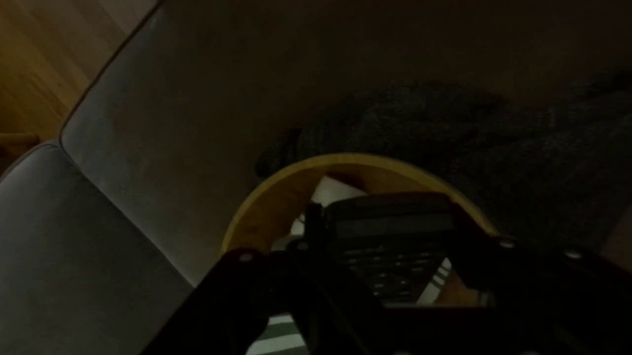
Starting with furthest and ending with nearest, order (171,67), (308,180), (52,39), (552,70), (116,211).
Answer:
(52,39) > (116,211) > (171,67) > (552,70) > (308,180)

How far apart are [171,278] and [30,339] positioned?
0.28m

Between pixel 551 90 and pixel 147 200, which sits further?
pixel 147 200

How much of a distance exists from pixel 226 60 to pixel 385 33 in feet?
0.69

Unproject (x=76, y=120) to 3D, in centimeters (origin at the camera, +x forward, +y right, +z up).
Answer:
(56.1, -37.4, 9.3)

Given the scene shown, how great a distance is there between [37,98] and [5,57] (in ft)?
0.49

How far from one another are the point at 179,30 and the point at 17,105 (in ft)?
3.01

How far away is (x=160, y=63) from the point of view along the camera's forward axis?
50.9 cm

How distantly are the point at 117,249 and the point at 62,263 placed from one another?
0.10m

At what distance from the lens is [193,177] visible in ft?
1.74

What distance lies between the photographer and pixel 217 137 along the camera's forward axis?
19.96 inches

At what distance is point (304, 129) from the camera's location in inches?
16.11

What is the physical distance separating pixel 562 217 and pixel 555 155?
7.6cm

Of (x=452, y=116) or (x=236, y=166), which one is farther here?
(x=236, y=166)

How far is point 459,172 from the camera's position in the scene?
362mm

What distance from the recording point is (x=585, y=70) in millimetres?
390

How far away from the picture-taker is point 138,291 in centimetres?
61.2

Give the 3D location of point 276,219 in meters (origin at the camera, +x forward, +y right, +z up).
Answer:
(0.380, -0.044, -0.041)

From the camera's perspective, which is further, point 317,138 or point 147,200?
point 147,200

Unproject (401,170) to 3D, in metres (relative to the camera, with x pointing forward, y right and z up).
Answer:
(0.272, 0.062, 0.007)

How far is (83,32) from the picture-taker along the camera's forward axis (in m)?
1.00

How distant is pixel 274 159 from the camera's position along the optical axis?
1.346 feet

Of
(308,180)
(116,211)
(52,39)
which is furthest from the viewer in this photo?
(52,39)
